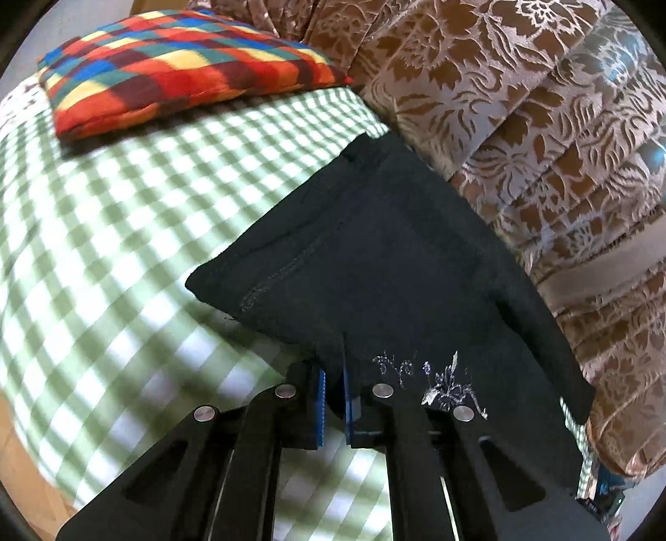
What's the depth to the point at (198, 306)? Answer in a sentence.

Along the camera's viewing axis, the point at (198, 306) is 0.131 m out.

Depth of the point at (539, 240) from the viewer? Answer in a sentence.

The point at (539, 240) lies at roughly 0.388 m from the camera.

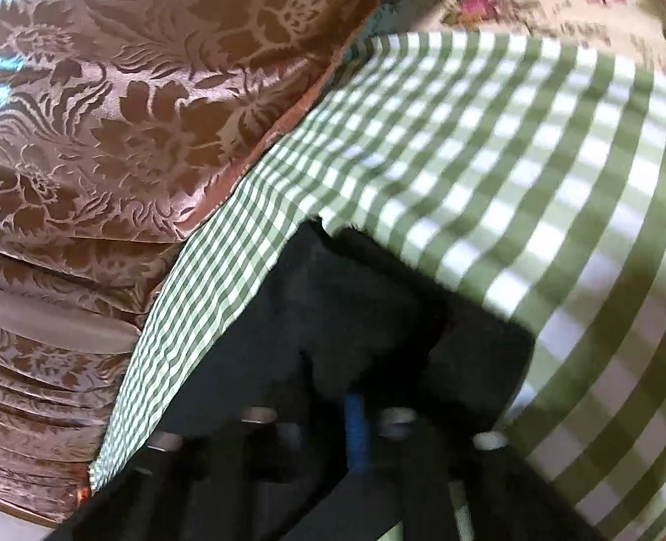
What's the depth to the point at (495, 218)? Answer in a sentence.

Along the camera's viewing axis, the point at (495, 218) is 0.138 m out.

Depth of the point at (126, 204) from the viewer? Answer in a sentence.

The point at (126, 204) lies at roughly 0.386 m from the camera.

